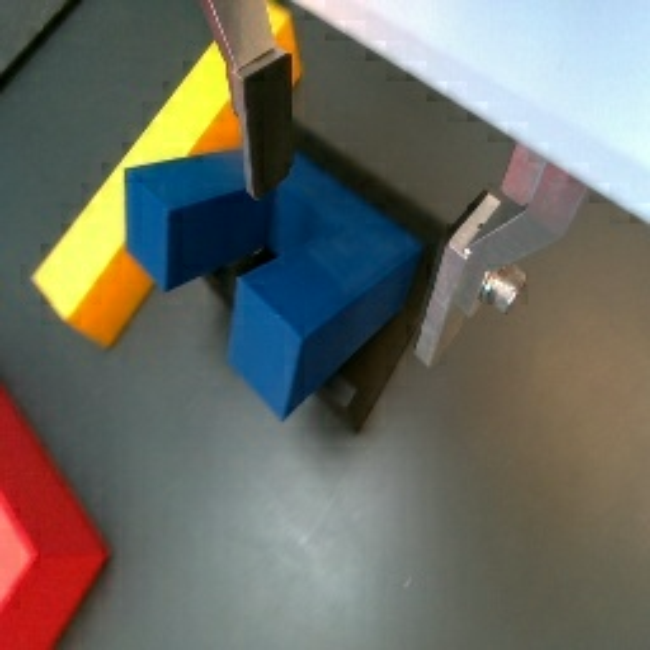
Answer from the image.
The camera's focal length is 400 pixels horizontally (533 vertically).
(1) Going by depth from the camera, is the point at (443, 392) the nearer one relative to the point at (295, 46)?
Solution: Yes.
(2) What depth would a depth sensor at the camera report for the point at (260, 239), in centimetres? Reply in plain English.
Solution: The camera is 21.0 centimetres from the point at (260, 239).
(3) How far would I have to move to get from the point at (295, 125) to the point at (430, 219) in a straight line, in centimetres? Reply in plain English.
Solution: Roughly 9.0 centimetres in a straight line.
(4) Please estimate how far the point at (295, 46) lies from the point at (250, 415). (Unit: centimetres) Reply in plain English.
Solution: Close to 19.4 centimetres.
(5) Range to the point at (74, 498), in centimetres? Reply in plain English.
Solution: 22.6 centimetres or so.
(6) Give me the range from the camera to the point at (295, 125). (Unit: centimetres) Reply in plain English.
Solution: Estimated at 23.1 centimetres.
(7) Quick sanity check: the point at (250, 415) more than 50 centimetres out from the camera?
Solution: No.
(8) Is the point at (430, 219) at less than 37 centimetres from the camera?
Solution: Yes.
